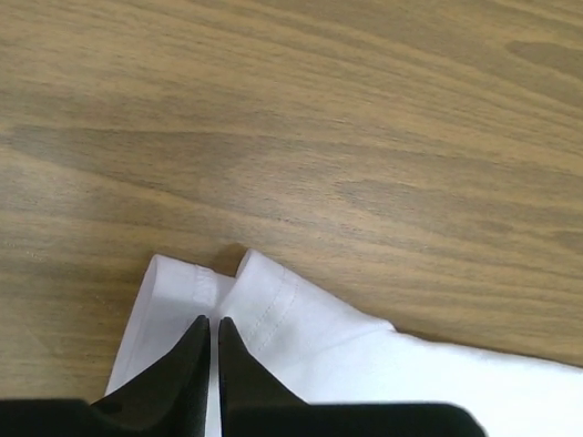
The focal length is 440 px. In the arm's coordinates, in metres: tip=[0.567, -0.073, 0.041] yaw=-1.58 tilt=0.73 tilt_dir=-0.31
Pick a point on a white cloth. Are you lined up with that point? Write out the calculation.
White cloth: pixel (333, 354)
Where the gripper would land if lowered vertically: (202, 312)
Offset right in the picture ~ 0.053 m
Offset up in the picture ~ -0.020 m
Picture right, in the arm's axes = (cos(yaw), sin(yaw)) = (cos(-1.58), sin(-1.58)) = (-0.009, -1.000)
Picture up, in the arm's axes = (-sin(yaw), cos(yaw)) = (1.000, -0.009)
Move = offset right * picture right + offset up * picture up = 0.053 * (-0.009, -1.000) + (-0.020) * (1.000, -0.009) = (-0.020, -0.053) m
Goal = tip + move = (0.567, -0.073) + (-0.020, -0.053) = (0.547, -0.126) m
Length of the move = sqrt((-0.020)**2 + (-0.053)**2) = 0.057 m
Lined up (within 0.02 m)? 0.057 >= 0.02, so no
